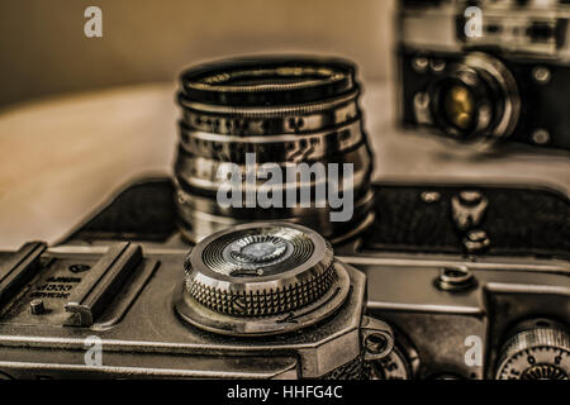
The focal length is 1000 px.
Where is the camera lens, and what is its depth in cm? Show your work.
Position in the image: (274, 138)
Edge pixels: (180, 141), (370, 151)
Size in the image = √((370 - 180)² + (151 - 141)²) = 190 px
Real size ≈ 4.8 cm
Depth = focal length · real size / size in the image = 1000 · 4.8 / 190 = 25.3 cm
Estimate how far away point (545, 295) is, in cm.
23.7
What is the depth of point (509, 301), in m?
0.239
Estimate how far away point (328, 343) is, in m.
0.206
